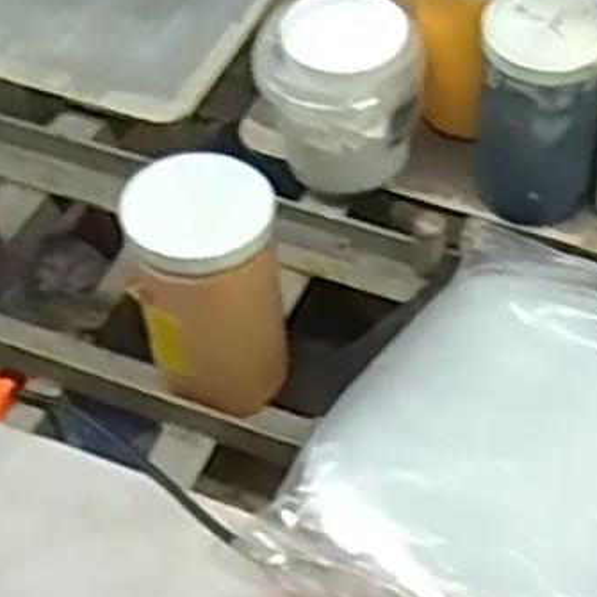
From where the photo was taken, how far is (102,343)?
2.945 feet

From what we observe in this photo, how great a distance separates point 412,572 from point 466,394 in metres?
0.138

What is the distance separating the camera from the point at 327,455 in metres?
0.735

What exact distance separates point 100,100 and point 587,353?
1.622 ft

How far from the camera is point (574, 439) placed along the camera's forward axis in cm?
72.3

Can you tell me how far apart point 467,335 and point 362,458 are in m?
0.121

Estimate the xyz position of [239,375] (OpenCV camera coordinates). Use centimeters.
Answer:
(-4.1, 5.5, 81.5)

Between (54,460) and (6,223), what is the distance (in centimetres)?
27.1

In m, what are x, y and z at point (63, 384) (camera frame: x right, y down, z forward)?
(-0.171, 0.063, 0.860)

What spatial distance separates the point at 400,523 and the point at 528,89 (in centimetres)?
31.7

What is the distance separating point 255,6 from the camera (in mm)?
1073

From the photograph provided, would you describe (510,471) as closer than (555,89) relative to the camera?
Yes

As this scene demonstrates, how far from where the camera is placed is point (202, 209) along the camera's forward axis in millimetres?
724

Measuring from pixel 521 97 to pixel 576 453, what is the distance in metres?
0.260

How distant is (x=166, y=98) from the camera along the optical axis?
1.019 m

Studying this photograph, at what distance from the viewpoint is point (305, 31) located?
0.871 metres

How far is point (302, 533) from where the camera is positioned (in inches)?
27.63

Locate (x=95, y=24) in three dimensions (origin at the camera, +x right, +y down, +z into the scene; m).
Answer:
(-0.186, -0.254, 1.085)

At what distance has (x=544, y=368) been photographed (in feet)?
2.488
